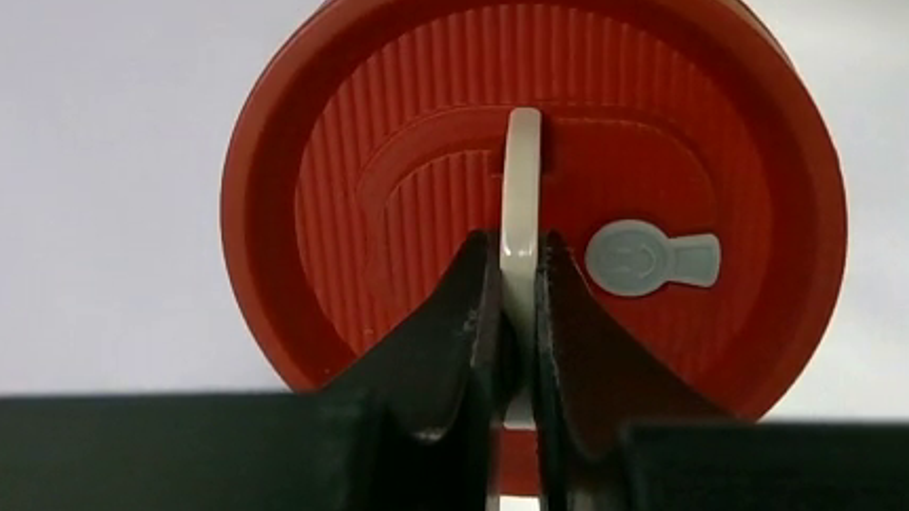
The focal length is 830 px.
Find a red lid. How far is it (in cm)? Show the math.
Position in the image: (684, 127)
Opposite edges: (234, 142), (840, 182)
Size in pixels = sqrt((840 - 234)**2 + (182 - 142)**2) = 607 px
Actual size ~ 10.6 cm
Distance from the camera = focal length * actual size / size in pixels = 830 * 10.6 / 607 = 14.5 cm
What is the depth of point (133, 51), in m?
0.559
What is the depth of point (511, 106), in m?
0.141
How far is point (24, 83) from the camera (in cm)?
51.9
